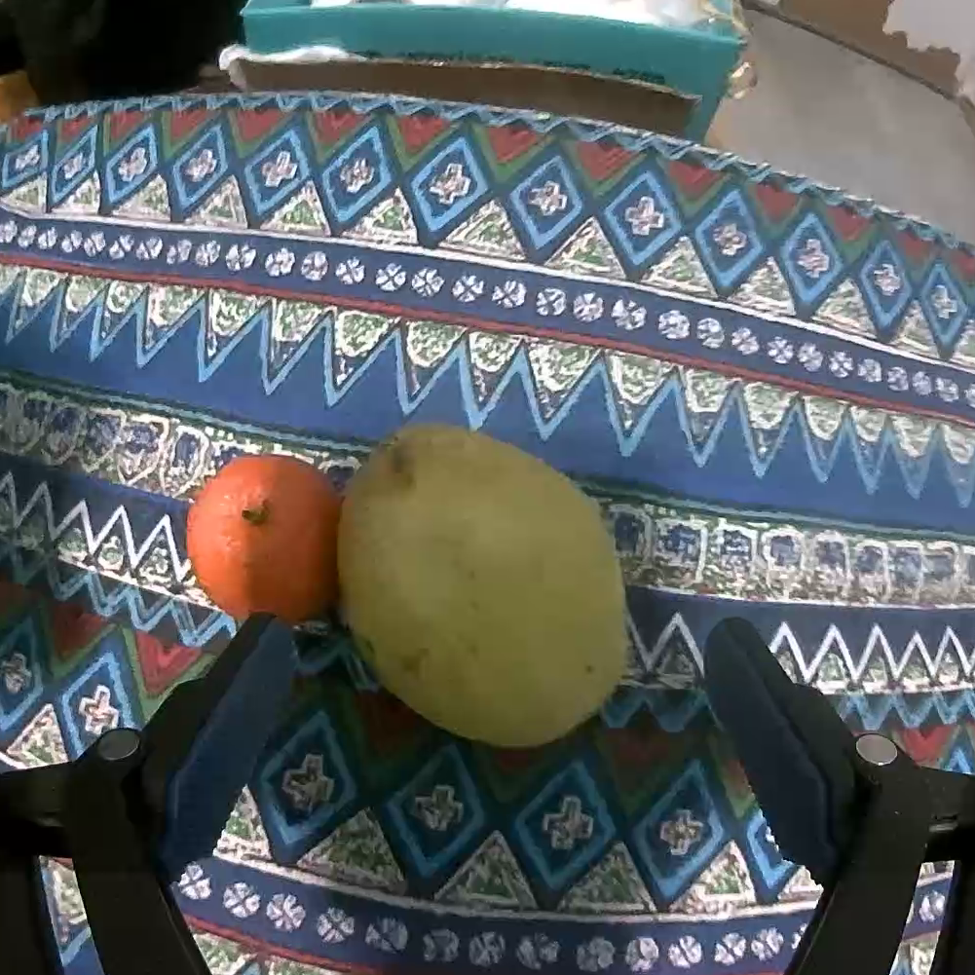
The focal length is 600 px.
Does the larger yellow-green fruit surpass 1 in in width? Yes
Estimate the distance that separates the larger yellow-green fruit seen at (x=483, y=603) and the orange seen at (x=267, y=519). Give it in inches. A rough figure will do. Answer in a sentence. I get 2 in.
